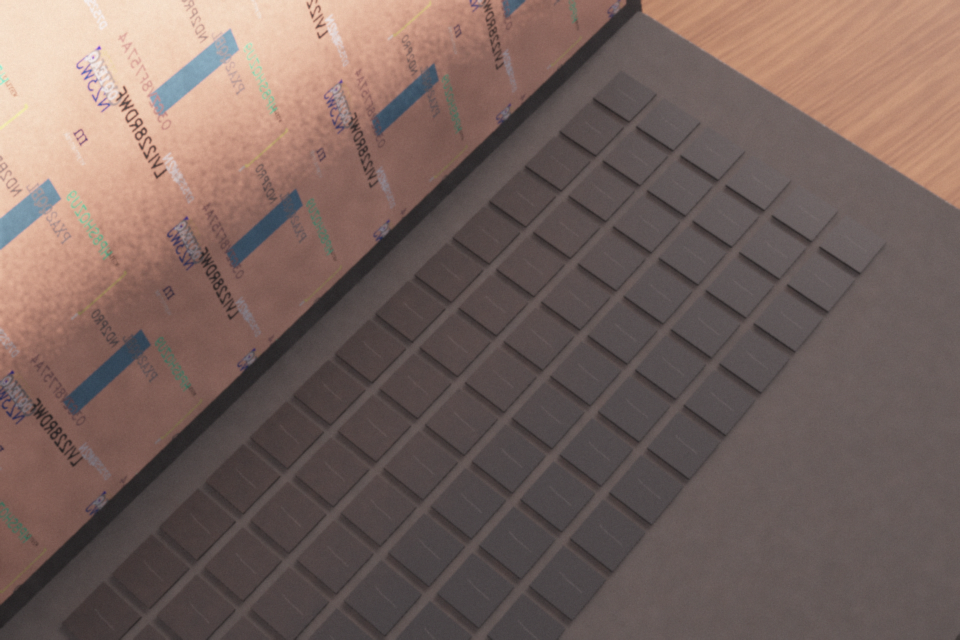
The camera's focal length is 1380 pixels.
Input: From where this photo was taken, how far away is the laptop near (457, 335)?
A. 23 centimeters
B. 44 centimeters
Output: B. 44 centimeters
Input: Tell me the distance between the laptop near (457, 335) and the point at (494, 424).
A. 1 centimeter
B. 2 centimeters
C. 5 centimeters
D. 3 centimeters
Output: D. 3 centimeters
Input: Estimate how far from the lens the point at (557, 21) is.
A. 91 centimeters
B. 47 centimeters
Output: B. 47 centimeters
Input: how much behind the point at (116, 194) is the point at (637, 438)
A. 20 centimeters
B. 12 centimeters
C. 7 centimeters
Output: C. 7 centimeters
